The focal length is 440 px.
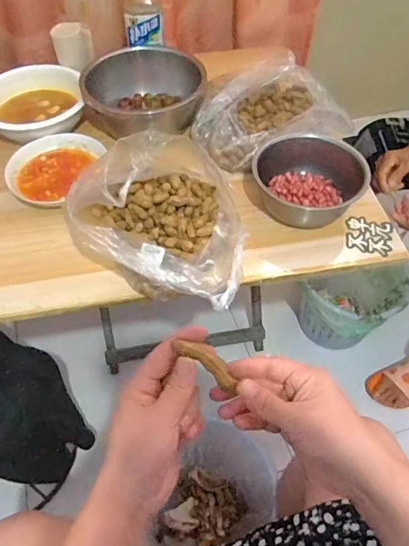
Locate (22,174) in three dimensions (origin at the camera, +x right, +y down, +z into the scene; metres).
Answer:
(-0.327, -0.177, 0.782)

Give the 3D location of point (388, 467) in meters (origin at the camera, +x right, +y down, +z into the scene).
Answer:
(0.129, 0.136, 0.315)

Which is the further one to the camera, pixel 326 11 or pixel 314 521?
pixel 326 11

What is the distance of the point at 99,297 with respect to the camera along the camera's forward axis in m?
0.659

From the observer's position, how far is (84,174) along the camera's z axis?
593 mm

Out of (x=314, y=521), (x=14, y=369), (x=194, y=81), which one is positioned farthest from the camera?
(x=194, y=81)

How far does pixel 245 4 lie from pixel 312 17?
0.596 feet

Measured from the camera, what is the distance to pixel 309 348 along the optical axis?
128.1 centimetres

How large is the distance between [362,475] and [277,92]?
2.616 feet

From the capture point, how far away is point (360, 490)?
1.047 ft

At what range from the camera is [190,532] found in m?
0.857

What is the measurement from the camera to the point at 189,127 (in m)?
0.868

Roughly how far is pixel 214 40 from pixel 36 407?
100.1cm

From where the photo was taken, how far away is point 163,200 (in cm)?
72.1

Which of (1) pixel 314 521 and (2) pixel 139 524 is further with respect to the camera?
(1) pixel 314 521

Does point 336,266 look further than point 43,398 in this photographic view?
No

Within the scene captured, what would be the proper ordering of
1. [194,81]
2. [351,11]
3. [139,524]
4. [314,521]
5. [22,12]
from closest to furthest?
[139,524] < [314,521] < [194,81] < [22,12] < [351,11]

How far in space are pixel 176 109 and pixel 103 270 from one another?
355mm

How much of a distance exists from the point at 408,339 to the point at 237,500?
0.650 m

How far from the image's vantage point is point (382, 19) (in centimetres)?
182.5

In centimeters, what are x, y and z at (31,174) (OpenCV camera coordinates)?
(-31.2, -17.8, 78.7)

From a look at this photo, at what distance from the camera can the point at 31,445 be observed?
2.527 feet

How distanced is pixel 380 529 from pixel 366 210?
1.870 feet
